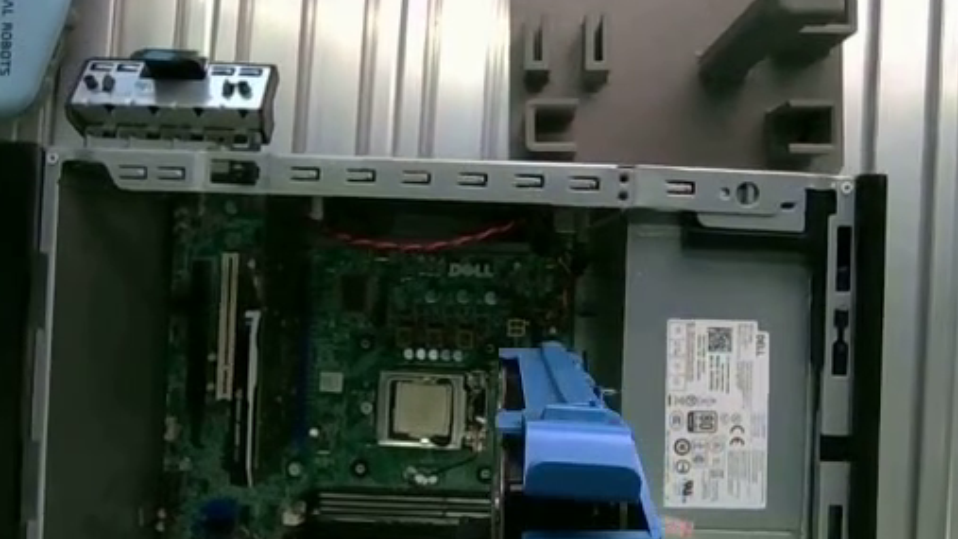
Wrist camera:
Query: How long is the white sticker near x=711, y=392 in reality? In inches, please. Answer in a sentence.
Result: Along its longest axis, the white sticker near x=711, y=392 measures 3.1 in.
Query: the white sticker near x=711, y=392, width
In inches, please. Tell me briefly.
Result: The white sticker near x=711, y=392 is roughly 1.7 in across.
Query: Depth estimate for the motherboard near x=392, y=373, please. In inches, please. Answer in a sentence.
Result: From the lens, the motherboard near x=392, y=373 is about 17.4 in away.
Query: Depth check: which is nearer the camera, the white sticker near x=711, y=392 or the disk near x=571, y=526? Answer in a sentence.
Result: Of the white sticker near x=711, y=392 and the disk near x=571, y=526, nearest the camera position is the disk.
